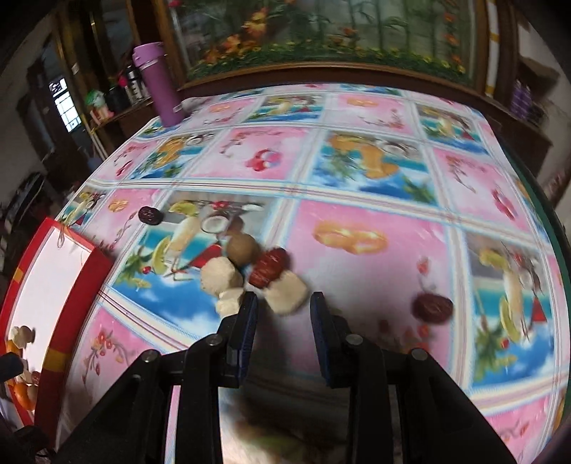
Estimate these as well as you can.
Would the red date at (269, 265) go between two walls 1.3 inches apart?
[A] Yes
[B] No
A
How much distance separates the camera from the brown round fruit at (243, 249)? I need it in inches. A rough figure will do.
5 inches
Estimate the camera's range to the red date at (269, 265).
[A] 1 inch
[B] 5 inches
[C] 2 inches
B
